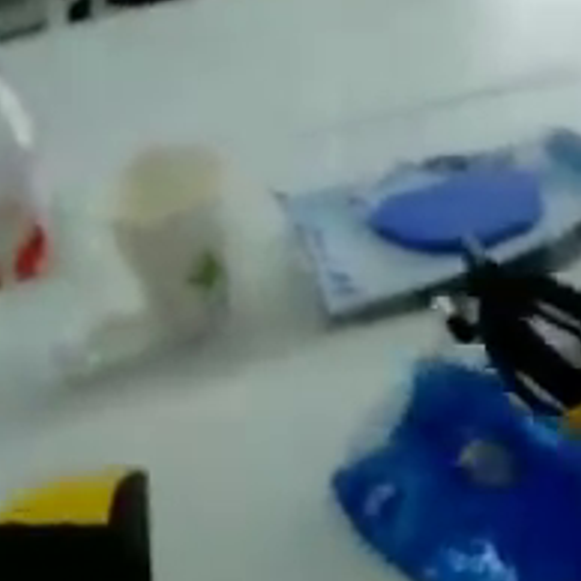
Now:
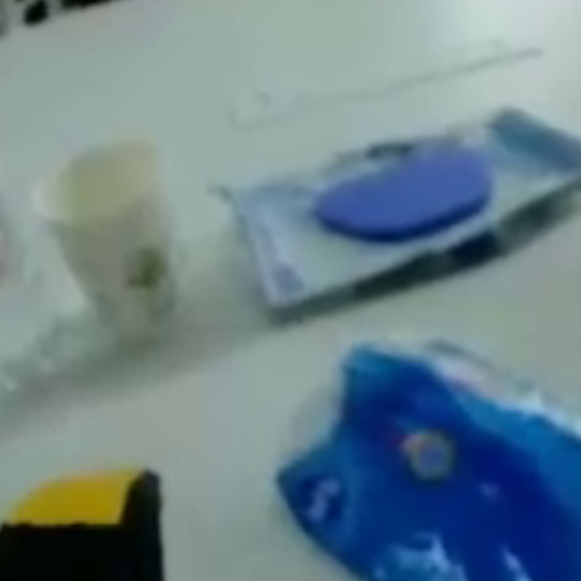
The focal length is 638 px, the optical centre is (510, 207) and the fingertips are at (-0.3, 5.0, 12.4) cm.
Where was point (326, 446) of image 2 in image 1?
[384, 451]
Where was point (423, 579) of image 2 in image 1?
out of view
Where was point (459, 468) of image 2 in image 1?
[517, 478]
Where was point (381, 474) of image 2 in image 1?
[438, 480]
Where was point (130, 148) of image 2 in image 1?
[193, 150]
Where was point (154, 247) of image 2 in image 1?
[213, 248]
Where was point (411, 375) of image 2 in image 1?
[473, 387]
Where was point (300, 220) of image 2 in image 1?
[356, 228]
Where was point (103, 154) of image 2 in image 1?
[167, 155]
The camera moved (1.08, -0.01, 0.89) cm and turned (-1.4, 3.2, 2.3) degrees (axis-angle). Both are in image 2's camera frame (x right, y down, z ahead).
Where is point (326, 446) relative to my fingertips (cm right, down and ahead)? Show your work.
Match in image 1: (384, 451)
Lens distortion: too large to triangulate
Depth ≈ 21.3 cm
Right of the camera ≈ -6.7 cm
Down from the camera ≈ 8.7 cm
Offset = (right, down, depth) − fingertips = (-6.7, 8.7, 21.3) − (-0.3, 5.0, 12.4) = (-6.4, 3.7, 8.9) cm
Between the fingers? no
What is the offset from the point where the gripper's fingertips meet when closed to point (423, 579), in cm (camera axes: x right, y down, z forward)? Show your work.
Match in image 1: out of view, so can't triangulate
Depth ≈ 17.9 cm
Right of the camera ≈ -2.8 cm
Down from the camera ≈ 12.0 cm
Offset = (right, down, depth) − fingertips = (-2.8, 12.0, 17.9) − (-0.3, 5.0, 12.4) = (-2.5, 7.0, 5.5) cm
Between the fingers? no
